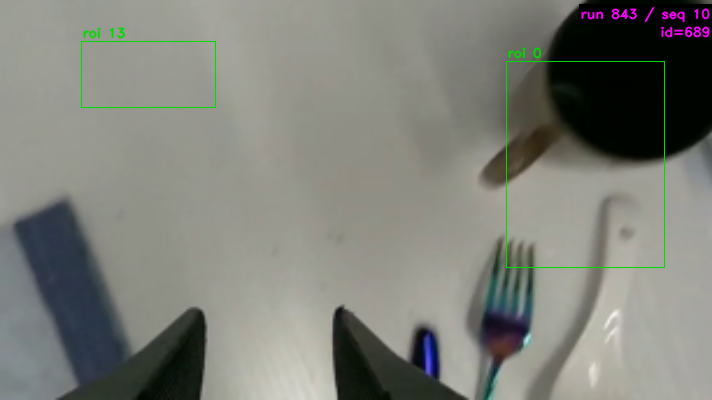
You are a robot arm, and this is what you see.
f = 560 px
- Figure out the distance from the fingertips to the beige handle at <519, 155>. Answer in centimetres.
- 13.2 centimeters
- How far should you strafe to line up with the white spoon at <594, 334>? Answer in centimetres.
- right: 16.4 centimeters
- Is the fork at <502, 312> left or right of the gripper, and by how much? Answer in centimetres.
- right: 11.8 centimeters
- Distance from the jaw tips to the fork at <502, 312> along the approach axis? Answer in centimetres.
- 7.2 centimeters
